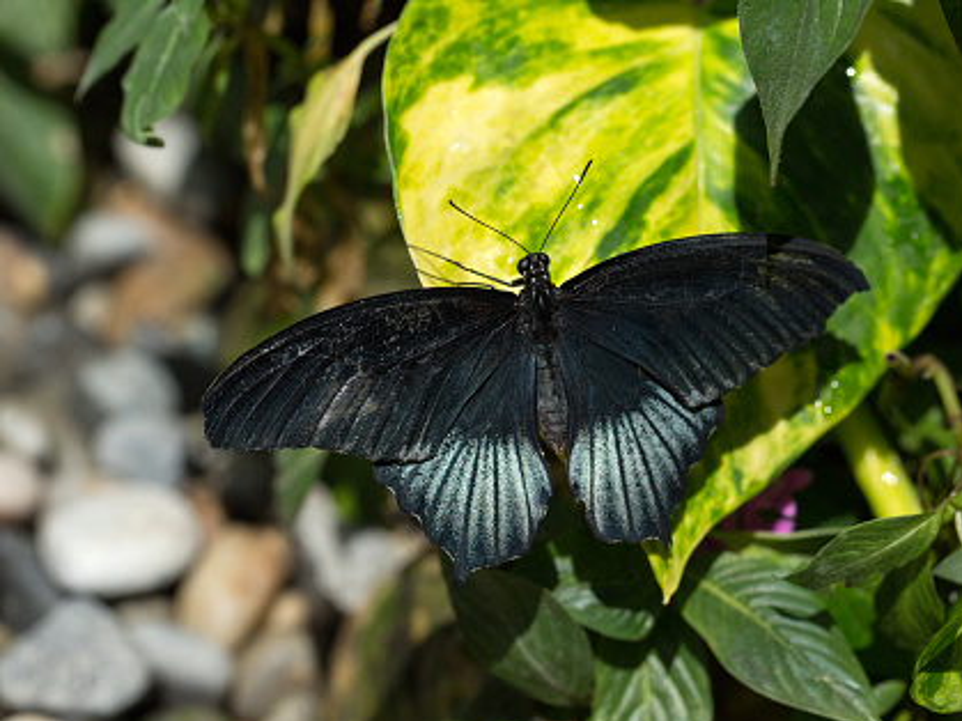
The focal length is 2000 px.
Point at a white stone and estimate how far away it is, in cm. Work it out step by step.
Position in the image: (120, 540)
Endpoints: (37, 549), (200, 529)
Size in pixels = sqrt((200 - 37)^2 + (549 - 529)^2) = 164 px
True size ≈ 4.8 cm
Depth = focal length * true size / size in pixels = 2000 * 4.8 / 164 = 58.5 cm
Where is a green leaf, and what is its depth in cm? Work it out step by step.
Position in the image: (320, 129)
Endpoints: (281, 258), (386, 26)
Size in pixels = sqrt((386 - 281)^2 + (258 - 26)^2) = 255 px
True size ≈ 5.1 cm
Depth = focal length * true size / size in pixels = 2000 * 5.1 / 255 = 40.0 cm
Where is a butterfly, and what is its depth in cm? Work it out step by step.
Position in the image: (538, 382)
Endpoints: (212, 442), (864, 285)
Size in pixels = sqrt((864 - 212)^2 + (442 - 285)^2) = 671 px
True size ≈ 11.5 cm
Depth = focal length * true size / size in pixels = 2000 * 11.5 / 671 = 34.3 cm
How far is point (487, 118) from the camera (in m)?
0.368
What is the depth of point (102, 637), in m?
0.544
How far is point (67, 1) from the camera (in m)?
0.667
